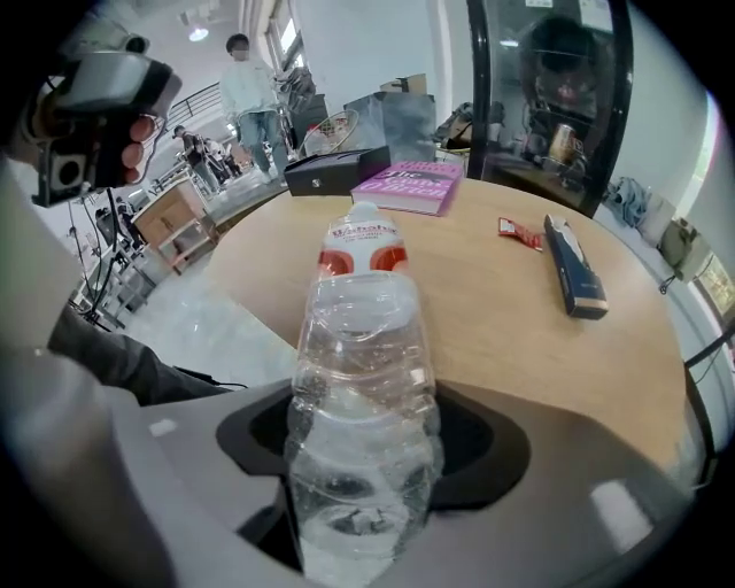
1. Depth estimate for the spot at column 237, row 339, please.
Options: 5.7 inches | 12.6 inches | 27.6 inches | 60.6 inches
27.6 inches
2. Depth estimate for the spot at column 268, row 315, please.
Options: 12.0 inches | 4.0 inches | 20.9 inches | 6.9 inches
6.9 inches
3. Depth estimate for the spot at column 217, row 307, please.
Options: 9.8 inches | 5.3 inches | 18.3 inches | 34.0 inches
34.0 inches
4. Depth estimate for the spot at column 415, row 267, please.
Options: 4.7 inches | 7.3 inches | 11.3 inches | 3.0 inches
7.3 inches
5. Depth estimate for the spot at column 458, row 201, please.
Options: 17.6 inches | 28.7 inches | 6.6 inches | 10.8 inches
10.8 inches
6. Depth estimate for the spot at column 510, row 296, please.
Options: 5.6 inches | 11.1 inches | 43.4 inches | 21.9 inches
5.6 inches
